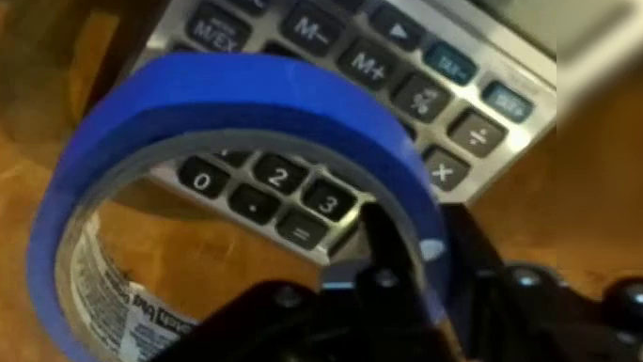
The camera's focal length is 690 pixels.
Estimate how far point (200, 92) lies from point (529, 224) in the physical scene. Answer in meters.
0.114 m
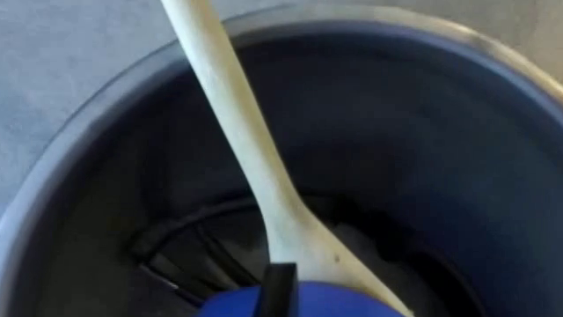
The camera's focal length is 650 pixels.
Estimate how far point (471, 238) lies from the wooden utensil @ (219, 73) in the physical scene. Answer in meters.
0.110 m
